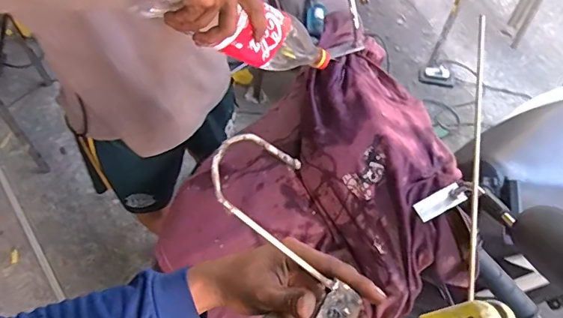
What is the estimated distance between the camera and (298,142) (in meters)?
0.768

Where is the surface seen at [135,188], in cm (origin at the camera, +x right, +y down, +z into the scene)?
(-34.5, 7.0, 105.9)

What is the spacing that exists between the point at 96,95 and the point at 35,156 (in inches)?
48.99

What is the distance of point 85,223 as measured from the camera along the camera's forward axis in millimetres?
1707

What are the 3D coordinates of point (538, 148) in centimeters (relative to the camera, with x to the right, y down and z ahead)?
(59.4, -2.5, 103.2)

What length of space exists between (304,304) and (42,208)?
1.701 m

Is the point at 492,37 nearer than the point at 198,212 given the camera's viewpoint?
No

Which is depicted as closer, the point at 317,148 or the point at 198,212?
the point at 317,148

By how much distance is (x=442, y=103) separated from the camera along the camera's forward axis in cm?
213.9

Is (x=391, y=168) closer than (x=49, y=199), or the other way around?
(x=391, y=168)

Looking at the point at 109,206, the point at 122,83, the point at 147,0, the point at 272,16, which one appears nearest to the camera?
the point at 147,0

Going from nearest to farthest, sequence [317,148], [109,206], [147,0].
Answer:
1. [147,0]
2. [317,148]
3. [109,206]

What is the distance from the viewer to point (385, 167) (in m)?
0.641

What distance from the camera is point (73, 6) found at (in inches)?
18.77

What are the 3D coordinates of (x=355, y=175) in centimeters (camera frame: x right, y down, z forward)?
(11.0, 2.5, 66.2)

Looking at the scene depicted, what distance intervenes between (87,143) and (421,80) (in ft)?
5.781

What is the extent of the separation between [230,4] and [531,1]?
2024mm

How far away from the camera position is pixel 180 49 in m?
0.811

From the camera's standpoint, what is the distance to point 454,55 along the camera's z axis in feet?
7.433

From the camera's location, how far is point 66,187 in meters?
1.786

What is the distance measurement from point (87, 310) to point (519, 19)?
246.1 centimetres

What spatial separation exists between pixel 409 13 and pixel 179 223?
2.067m

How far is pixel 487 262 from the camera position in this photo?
62.6cm
